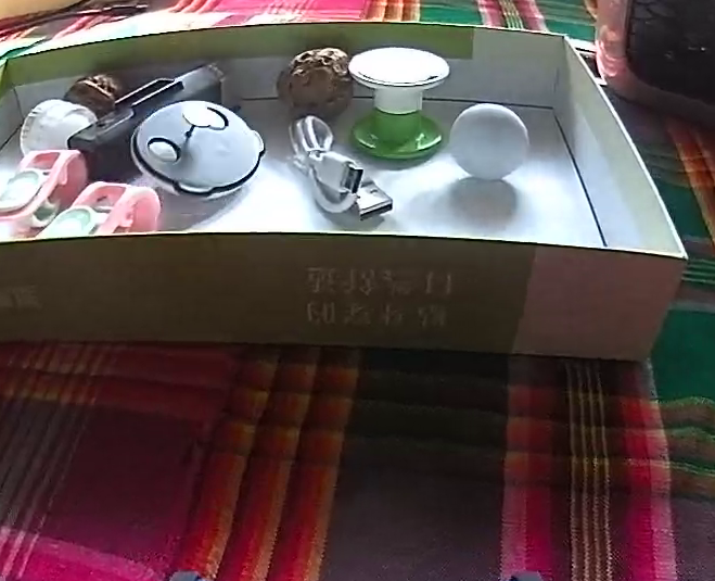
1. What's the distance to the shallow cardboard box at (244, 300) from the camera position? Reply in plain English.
The distance from the camera to the shallow cardboard box at (244, 300) is 15.7 centimetres.
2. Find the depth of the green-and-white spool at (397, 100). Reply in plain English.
From the viewpoint of this photo, the green-and-white spool at (397, 100) is 22.2 centimetres away.
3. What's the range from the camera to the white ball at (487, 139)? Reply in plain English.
Looking through the camera, the white ball at (487, 139) is about 21.5 centimetres away.
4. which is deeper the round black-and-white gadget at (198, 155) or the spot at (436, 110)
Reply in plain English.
Given the round black-and-white gadget at (198, 155) and the spot at (436, 110), the farther one from the lens is the spot at (436, 110).
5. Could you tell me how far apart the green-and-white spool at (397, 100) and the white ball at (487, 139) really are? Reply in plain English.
The green-and-white spool at (397, 100) and the white ball at (487, 139) are 3.3 centimetres apart.
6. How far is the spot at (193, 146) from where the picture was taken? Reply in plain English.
The picture puts the spot at (193, 146) at a depth of 21.5 centimetres.
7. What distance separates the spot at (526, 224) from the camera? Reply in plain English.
From where the picture was taken, the spot at (526, 224) is about 20.6 centimetres away.
